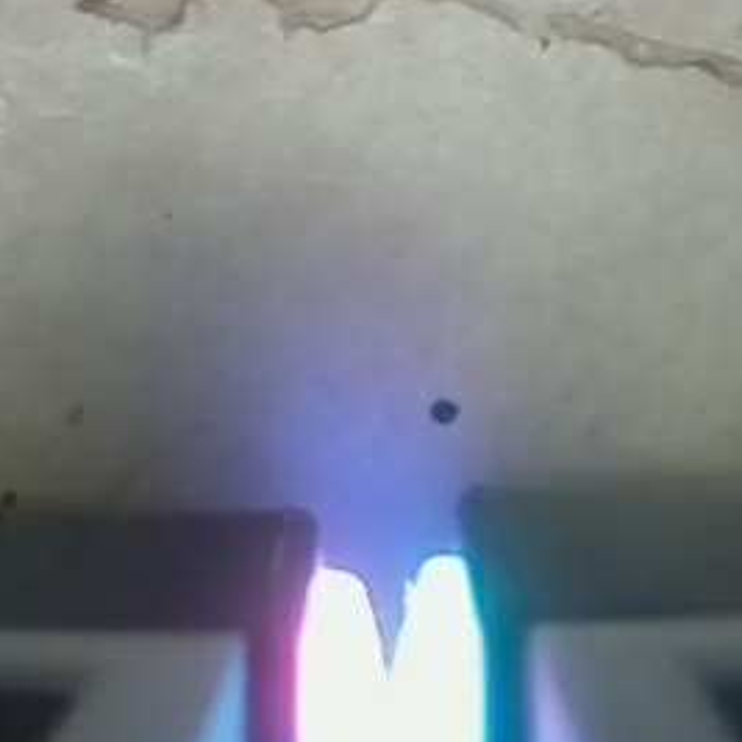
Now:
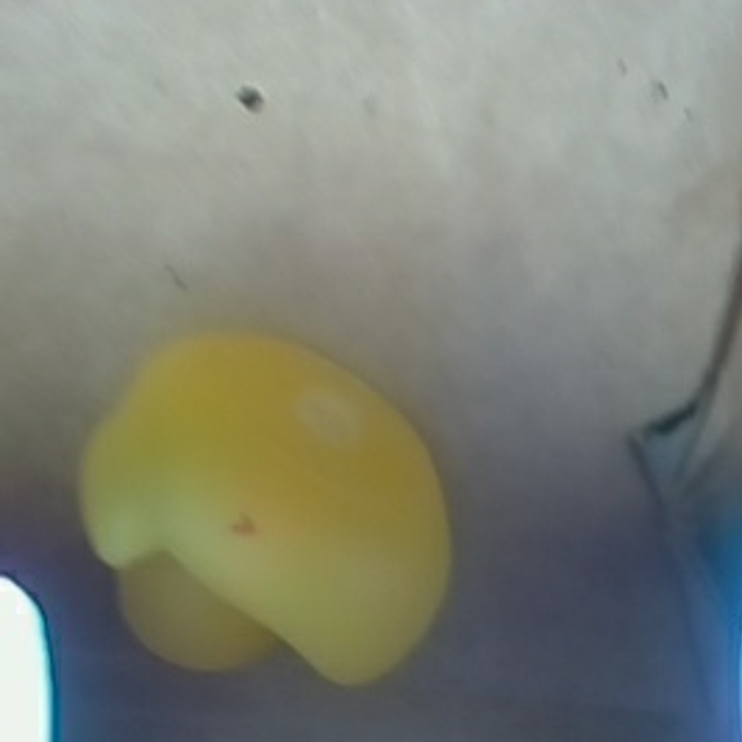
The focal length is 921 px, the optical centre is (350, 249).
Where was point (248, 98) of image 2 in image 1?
[442, 412]
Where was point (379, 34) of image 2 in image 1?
[618, 345]
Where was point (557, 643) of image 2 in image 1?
out of view
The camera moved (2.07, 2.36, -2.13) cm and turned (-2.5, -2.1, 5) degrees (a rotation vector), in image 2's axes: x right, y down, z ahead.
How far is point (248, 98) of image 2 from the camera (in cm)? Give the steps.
Match in image 1: (442, 412)
Lens distortion: small
Corrected for the turn = (442, 412) rotated by (2.5, 2.1, -5) degrees = (488, 361)
Disparity in y = 361 - 98 = 263 px
Pixels from centre = 361 - 249 = 112 px
Depth = (focal length * move down - pixels from centre * move ahead) / disparity = (921 * 2.36 - 112 * (-2.13)) / 263 = (2173.56 - (-238.56)) / 263 = 2412.12 / 263 = 9.2 cm
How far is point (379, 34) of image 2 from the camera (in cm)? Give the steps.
Match in image 1: (618, 345)
Lens distortion: small
Corrected for the turn = (618, 345) rotated by (2.5, 2.1, -5) degrees = (660, 280)
Disparity in x = 660 - 379 = 281 px
Pixels from centre = 660 - 350 = 310 px
Depth = (focal length * move right - pixels from centre * move ahead) / disparity = (921 * 2.07 - 310 * (-2.13)) / 281 = (1906.47 - (-660.3)) / 281 = 2566.77 / 281 = 9.1 cm
